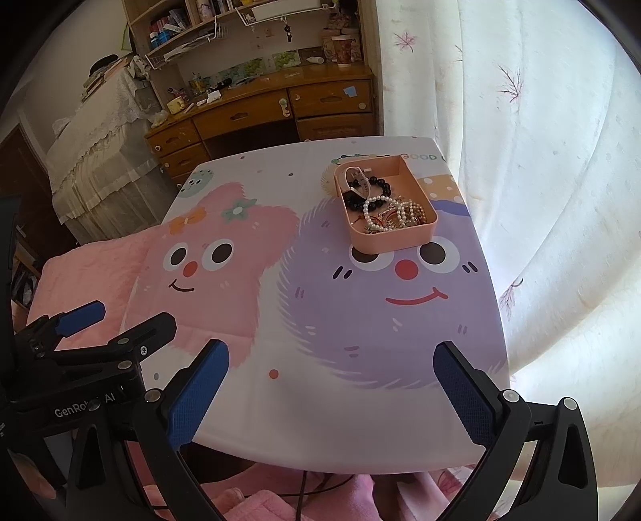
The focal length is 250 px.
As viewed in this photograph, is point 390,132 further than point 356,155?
Yes

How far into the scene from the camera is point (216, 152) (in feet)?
3.628

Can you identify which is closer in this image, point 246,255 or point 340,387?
point 340,387

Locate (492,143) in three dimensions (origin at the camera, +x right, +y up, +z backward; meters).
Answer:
(0.237, 0.193, -0.266)

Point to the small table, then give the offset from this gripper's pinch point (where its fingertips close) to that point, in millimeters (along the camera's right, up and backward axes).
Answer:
[321, 421], offset (-14, -149, -142)

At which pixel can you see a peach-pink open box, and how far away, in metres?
[395,241], 0.364 metres

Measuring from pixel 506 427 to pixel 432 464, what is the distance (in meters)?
0.266

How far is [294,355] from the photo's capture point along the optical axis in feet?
1.053

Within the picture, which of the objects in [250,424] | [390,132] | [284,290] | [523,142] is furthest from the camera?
[390,132]

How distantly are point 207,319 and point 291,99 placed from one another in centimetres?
96.2

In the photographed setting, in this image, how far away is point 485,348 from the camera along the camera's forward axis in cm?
28.5

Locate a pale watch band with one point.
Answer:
(359,178)

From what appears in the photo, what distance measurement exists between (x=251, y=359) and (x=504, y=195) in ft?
1.451

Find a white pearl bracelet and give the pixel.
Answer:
(375, 202)

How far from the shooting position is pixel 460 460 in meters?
0.215

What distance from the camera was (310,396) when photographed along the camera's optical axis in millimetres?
290

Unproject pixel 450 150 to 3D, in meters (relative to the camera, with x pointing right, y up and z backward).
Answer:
(0.264, 0.274, -0.447)

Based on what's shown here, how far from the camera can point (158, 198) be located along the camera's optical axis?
3.960 feet

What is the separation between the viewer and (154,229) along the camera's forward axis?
717mm

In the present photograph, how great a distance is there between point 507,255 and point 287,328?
353mm

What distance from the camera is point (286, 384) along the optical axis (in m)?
0.301
